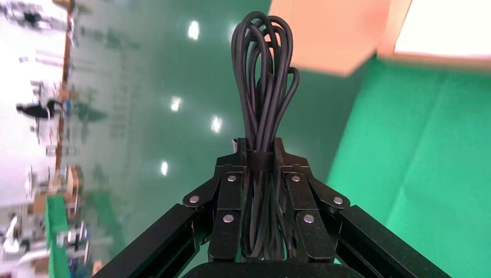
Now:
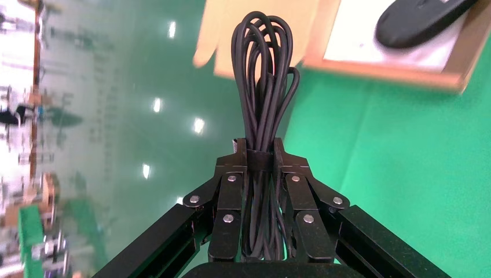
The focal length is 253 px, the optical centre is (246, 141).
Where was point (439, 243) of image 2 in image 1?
out of view
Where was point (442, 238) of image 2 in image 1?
out of view
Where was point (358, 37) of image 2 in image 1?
[431, 29]
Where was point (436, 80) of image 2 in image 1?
out of view
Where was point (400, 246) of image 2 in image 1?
on the gripper
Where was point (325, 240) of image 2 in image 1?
on the gripper
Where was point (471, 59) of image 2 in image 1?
out of view
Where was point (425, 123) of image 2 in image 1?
out of view
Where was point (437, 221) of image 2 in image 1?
out of view
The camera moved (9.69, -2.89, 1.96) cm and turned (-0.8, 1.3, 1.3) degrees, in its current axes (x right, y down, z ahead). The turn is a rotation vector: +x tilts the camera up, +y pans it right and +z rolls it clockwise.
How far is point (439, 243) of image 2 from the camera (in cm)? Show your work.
Match in image 1: out of view, so can't triangulate
Estimated depth ≈ 27.8 cm
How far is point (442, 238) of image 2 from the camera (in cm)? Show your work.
Match in image 1: out of view, so can't triangulate
Estimated depth ≈ 27.6 cm
